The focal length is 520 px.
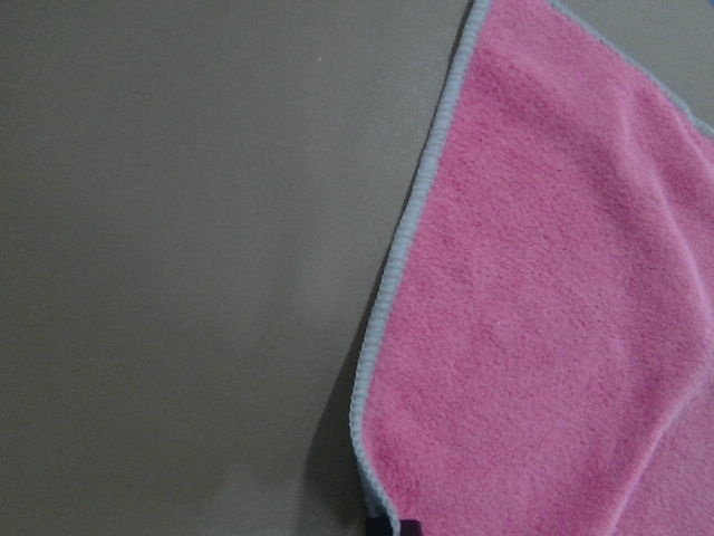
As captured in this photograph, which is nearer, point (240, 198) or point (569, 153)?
point (240, 198)

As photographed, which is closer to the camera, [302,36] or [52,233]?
[52,233]

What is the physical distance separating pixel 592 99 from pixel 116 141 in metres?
0.182

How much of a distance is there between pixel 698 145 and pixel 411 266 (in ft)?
0.540

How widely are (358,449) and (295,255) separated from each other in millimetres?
67

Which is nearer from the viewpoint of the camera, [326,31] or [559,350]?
[326,31]

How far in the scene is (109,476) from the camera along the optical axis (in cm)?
14.3

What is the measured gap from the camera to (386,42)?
18.6cm

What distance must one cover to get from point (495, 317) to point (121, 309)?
0.421ft

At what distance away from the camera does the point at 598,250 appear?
0.701ft

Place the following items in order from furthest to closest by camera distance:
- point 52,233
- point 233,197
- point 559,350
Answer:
point 559,350
point 233,197
point 52,233

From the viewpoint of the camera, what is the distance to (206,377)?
15.5cm

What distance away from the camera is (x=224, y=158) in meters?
0.161

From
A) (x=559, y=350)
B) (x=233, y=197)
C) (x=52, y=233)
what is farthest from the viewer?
(x=559, y=350)

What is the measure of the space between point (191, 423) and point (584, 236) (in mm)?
164

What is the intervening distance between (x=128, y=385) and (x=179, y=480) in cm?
3.1

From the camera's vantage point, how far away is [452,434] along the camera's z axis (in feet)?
0.601

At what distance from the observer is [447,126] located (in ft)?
0.634

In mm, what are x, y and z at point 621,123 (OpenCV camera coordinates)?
(112, -62, 218)

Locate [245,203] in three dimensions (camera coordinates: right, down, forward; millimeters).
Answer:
(-35, -21, 163)

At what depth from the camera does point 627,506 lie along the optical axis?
0.214 m

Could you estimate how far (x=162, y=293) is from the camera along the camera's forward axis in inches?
5.97

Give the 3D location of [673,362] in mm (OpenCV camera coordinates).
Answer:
(134, 39, 219)
